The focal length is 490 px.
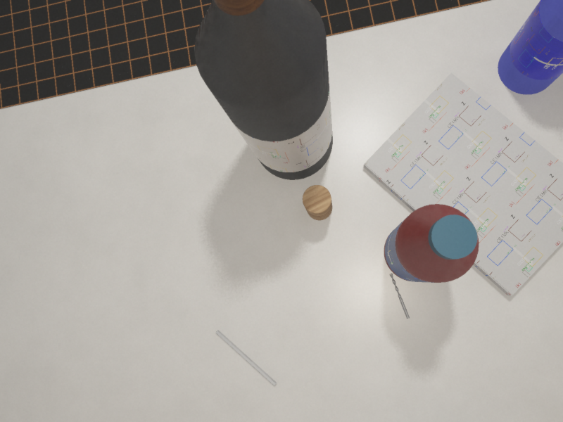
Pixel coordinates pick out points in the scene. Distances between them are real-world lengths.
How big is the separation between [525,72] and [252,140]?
11.31 inches

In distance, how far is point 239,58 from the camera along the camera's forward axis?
28.8 cm

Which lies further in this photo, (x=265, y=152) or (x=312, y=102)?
(x=265, y=152)

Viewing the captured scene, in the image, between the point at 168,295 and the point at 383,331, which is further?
the point at 168,295

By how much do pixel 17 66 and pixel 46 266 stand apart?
119.1 centimetres

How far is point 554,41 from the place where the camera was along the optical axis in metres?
0.422

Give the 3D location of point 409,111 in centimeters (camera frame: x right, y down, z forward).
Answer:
(14.1, -11.0, 54.1)

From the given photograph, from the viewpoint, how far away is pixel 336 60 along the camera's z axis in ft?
1.835

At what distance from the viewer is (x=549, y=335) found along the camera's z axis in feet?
1.616

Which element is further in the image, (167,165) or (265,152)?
(167,165)

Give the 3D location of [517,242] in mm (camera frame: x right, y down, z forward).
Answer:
(238, 32, 495)

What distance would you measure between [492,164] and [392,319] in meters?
0.191

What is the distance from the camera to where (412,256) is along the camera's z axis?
0.377 metres

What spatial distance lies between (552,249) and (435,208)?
0.621 feet

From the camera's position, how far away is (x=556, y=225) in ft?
1.618

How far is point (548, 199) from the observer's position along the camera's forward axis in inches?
19.59

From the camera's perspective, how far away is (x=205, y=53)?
0.307 m
